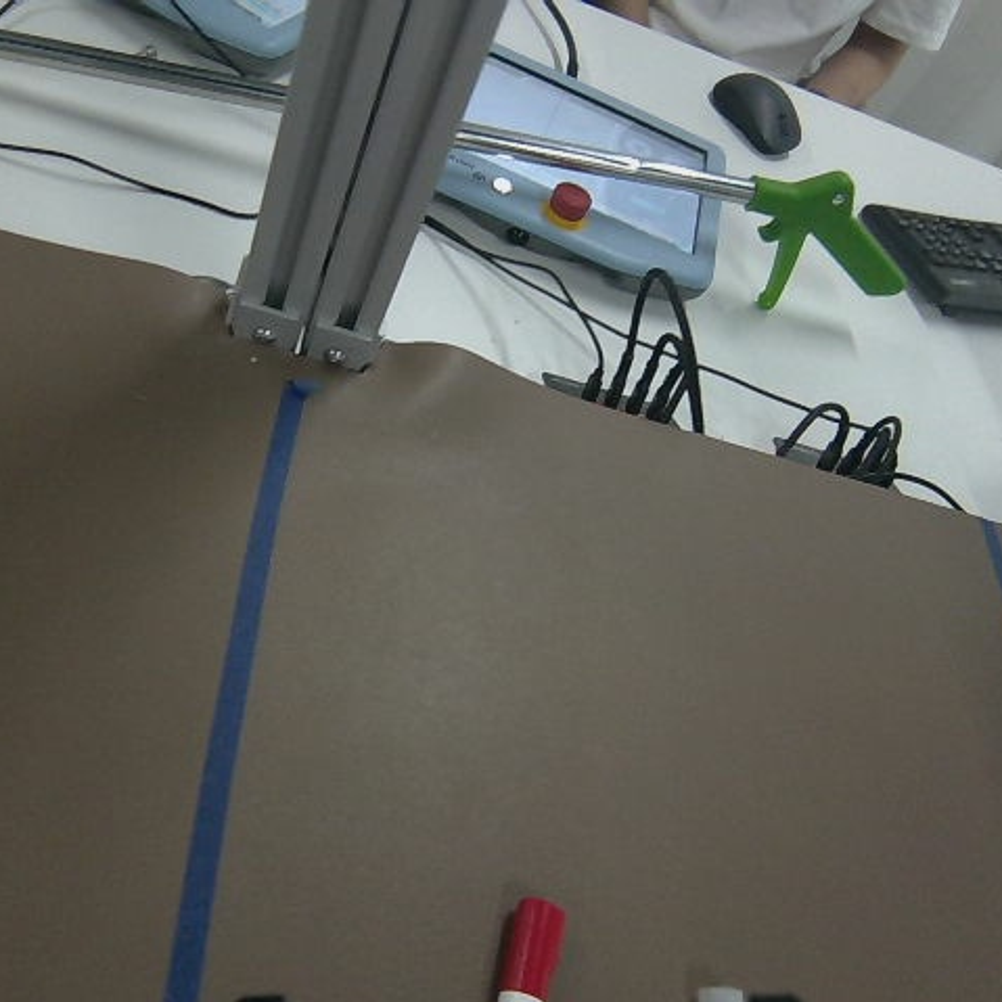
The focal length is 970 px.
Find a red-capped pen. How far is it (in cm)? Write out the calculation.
Pixel: (538, 921)
Edges: (506, 948), (558, 958)
Size in the image = sqrt((558 - 506)^2 + (958 - 948)^2) = 53 px
Physical size: about 1.7 cm
Depth = focal length * physical size / size in the image = 970 * 1.7 / 53 = 31.1 cm
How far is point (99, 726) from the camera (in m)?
0.324
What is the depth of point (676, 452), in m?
0.503
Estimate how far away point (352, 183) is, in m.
0.378
